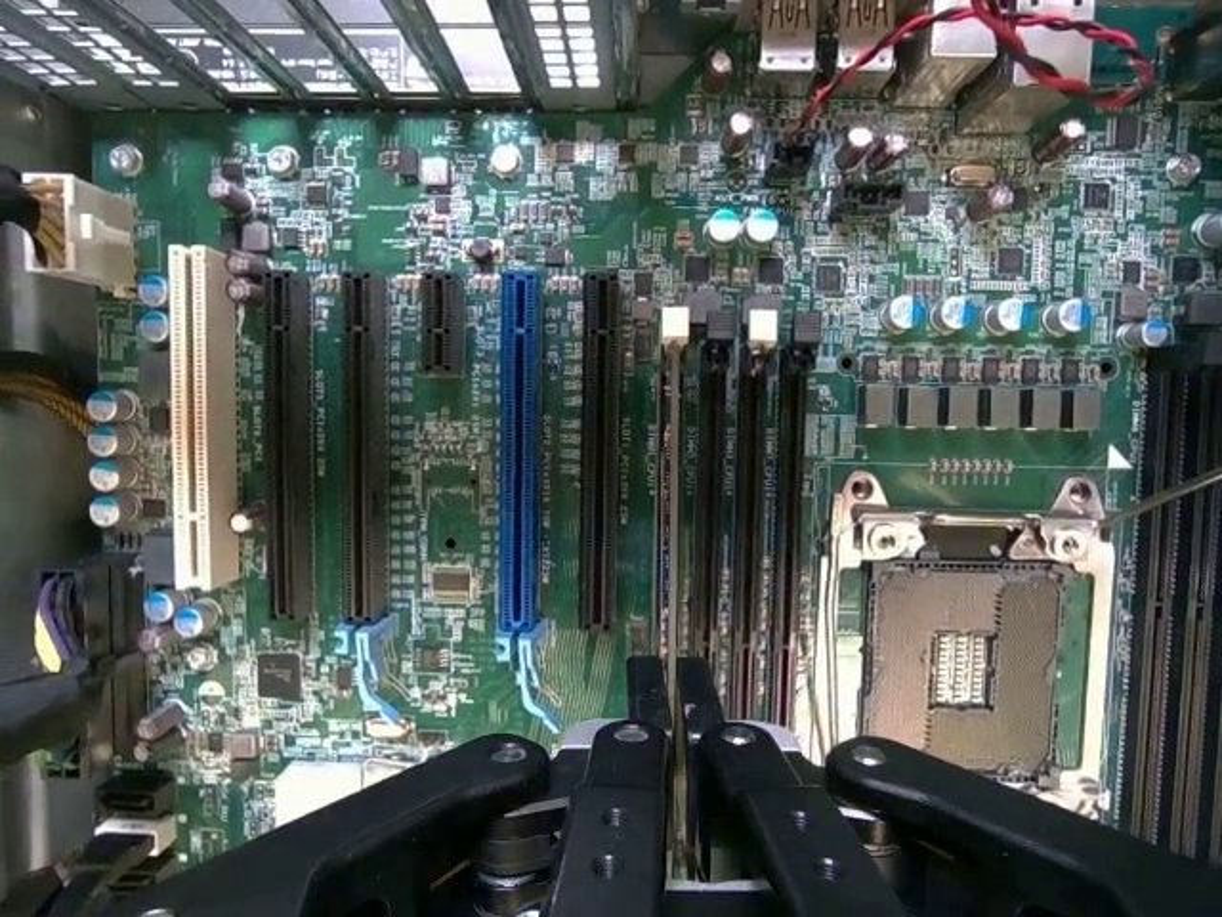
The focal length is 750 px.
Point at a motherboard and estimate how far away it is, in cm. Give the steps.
Location: (524, 402)
Edge pixels: (105, 464), (1147, 419)
Size in the image = √((1147 - 105)² + (464 - 419)²) = 1043 px
Actual size ≈ 27.0 cm
Distance = focal length × actual size / size in the image = 750 × 27.0 / 1043 = 19.4 cm
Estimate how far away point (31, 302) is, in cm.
18.9
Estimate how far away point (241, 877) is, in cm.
7.5
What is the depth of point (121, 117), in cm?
19.5
